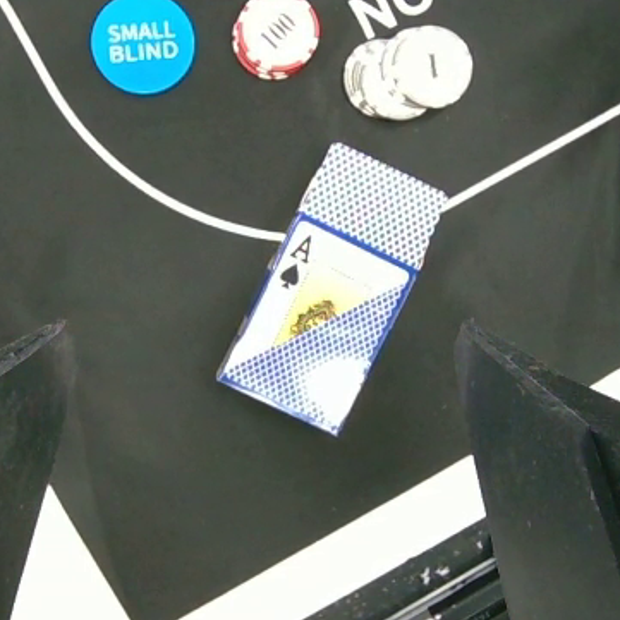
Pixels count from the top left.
Question: If a card slides sideways across the lens and the blue small-blind disc is still visible after the red chip near (x=275, y=33) is hidden, which side did the card come from, left or right?
Answer: Right

Question: To grab the red chip near (x=275, y=33) from the side while staying clear of the blue small-blind disc, approach from its left or right side, camera's view?
Answer: Right

